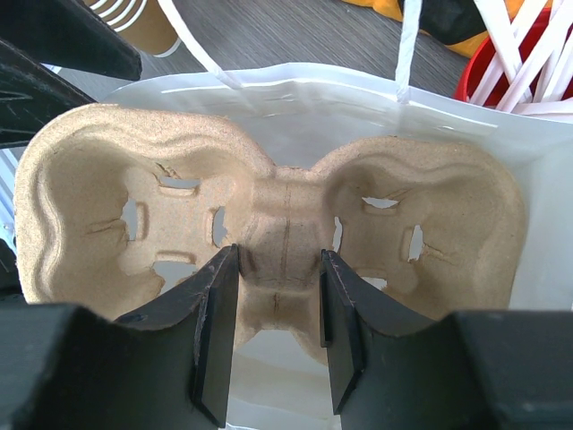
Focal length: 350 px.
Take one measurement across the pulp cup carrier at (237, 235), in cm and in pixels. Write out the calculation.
Actual size ~ 20.6 cm
Edge pixels: (16, 211), (516, 267)
Apparent size = sqrt((516 - 16)**2 + (267 - 211)**2) = 503 px
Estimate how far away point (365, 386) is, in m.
0.07
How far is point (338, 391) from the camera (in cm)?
9.6
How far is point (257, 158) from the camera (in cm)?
13.7
